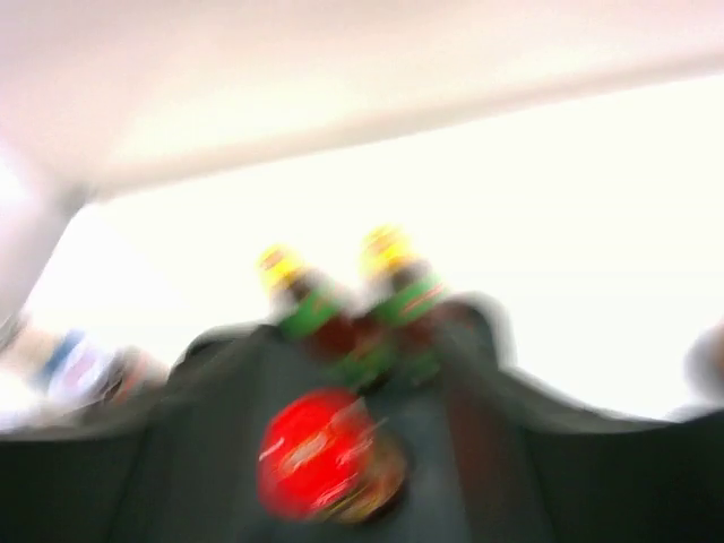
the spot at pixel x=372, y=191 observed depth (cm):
56.3
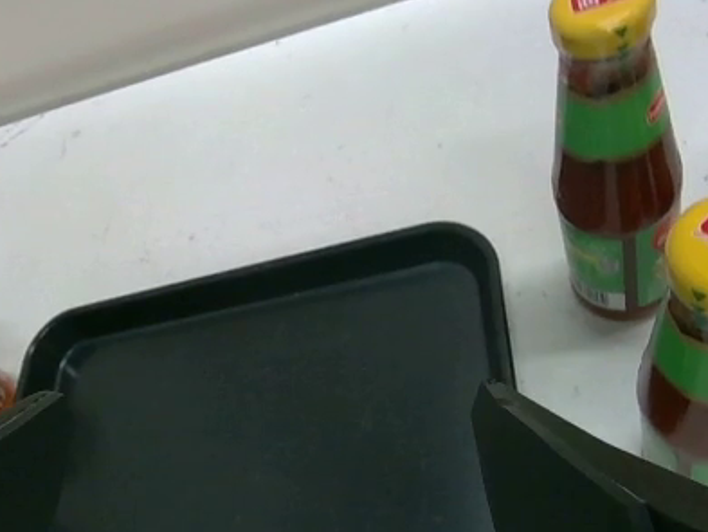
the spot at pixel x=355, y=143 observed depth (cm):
52.2
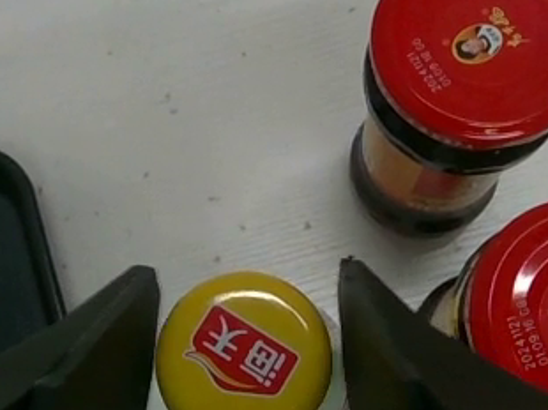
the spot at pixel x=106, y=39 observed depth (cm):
36.0
